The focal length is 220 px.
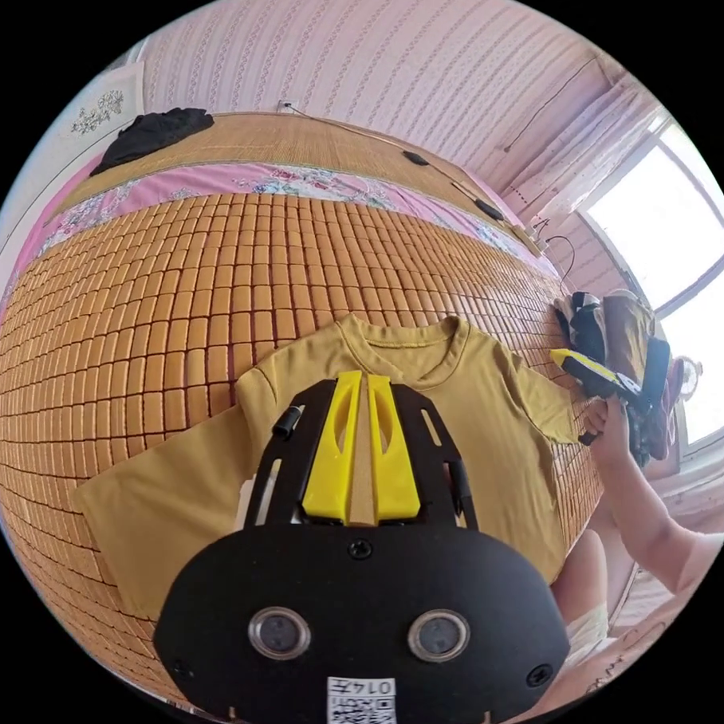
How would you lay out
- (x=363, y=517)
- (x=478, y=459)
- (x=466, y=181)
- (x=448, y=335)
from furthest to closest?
1. (x=466, y=181)
2. (x=448, y=335)
3. (x=478, y=459)
4. (x=363, y=517)

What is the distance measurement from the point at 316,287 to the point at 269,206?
199 millimetres

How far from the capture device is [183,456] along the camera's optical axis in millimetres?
151

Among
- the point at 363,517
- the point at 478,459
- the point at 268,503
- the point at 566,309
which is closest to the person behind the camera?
the point at 268,503

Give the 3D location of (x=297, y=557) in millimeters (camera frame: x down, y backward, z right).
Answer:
(47, -41, -16)

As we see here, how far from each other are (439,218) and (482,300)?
274mm

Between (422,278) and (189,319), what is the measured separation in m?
0.338

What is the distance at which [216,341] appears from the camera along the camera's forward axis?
0.203m

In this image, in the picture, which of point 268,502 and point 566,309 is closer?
point 268,502

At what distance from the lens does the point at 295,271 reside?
0.272 m

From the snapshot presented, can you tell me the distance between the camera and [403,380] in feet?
0.847

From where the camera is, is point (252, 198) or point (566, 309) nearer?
point (252, 198)

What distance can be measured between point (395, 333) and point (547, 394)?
0.369 meters

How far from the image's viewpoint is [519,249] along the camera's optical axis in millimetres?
696

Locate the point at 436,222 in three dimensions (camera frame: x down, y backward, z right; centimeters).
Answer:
(-34.8, -48.0, 18.1)

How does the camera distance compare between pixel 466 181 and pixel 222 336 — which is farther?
pixel 466 181

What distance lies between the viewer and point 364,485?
19.8cm

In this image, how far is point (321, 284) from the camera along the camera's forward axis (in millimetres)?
278

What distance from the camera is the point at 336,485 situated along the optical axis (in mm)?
65

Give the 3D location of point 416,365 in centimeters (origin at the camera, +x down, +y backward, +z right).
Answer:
(0.4, -27.7, 6.8)

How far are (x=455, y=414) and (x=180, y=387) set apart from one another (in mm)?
311

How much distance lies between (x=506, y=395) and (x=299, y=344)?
321 millimetres

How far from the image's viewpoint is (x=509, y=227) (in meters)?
0.776
